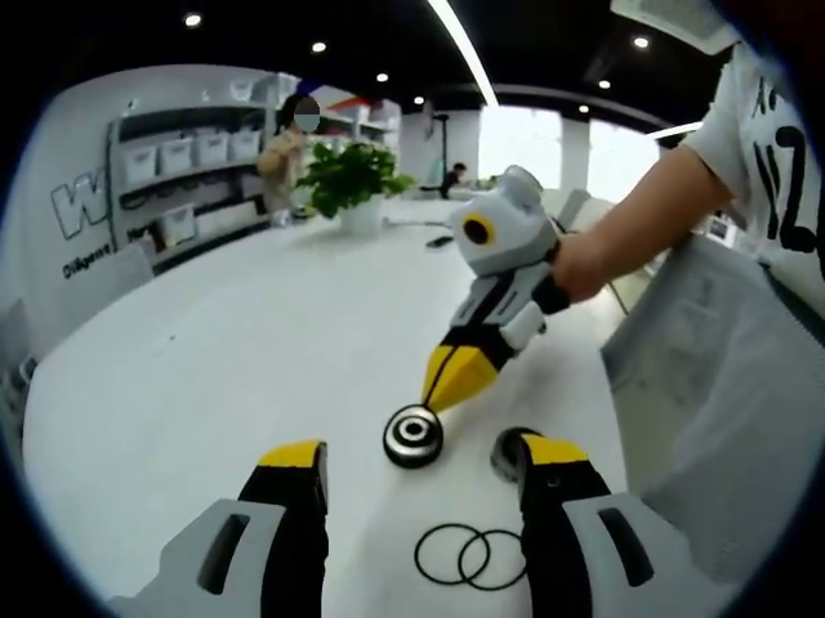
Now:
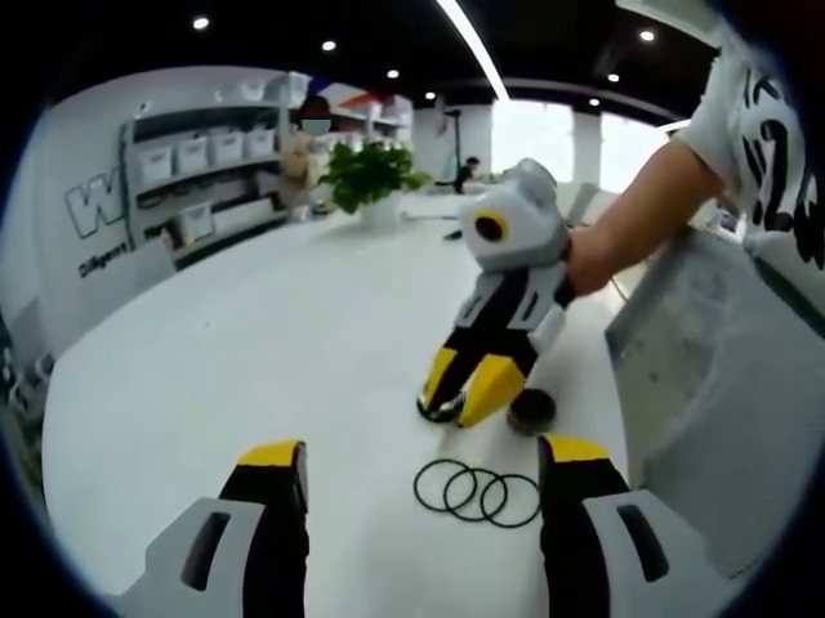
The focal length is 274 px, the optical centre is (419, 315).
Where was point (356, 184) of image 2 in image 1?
[334, 188]
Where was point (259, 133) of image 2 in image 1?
[245, 134]
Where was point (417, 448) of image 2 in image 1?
[384, 500]
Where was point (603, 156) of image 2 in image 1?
[592, 162]
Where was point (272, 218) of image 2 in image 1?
[255, 221]
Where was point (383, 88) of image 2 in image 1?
[372, 91]
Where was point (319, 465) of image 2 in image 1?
hidden
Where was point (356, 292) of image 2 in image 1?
[327, 306]
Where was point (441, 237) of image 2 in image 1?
[424, 243]
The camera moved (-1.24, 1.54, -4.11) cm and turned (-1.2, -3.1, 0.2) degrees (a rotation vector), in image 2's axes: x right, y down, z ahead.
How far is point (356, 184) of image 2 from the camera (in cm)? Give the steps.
Same point in image 1: (334, 188)
Lens distortion: too large to triangulate
Depth by eye ≈ 74.7 cm
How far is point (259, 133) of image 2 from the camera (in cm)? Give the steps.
Same point in image 1: (245, 134)
Lens distortion: too large to triangulate
Depth by eye ≈ 163.3 cm
